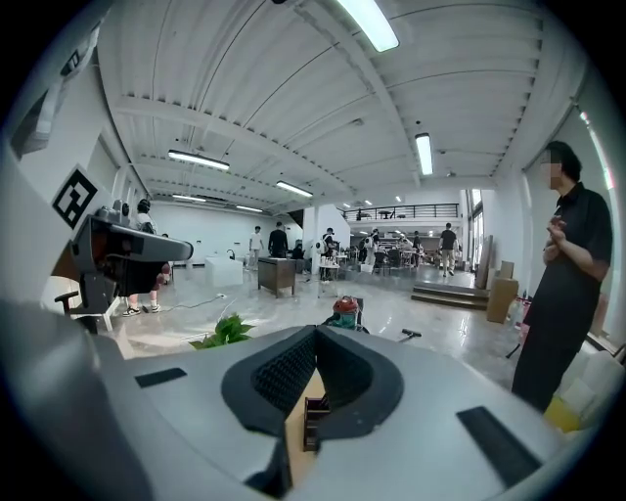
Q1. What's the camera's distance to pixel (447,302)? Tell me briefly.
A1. About 2.35 m from the camera.

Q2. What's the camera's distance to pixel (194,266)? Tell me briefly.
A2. About 4.76 m from the camera.

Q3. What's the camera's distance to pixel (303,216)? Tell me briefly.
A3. About 5.74 m from the camera.

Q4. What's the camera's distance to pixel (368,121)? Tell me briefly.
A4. About 1.63 m from the camera.

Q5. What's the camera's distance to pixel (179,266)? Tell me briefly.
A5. About 4.47 m from the camera.

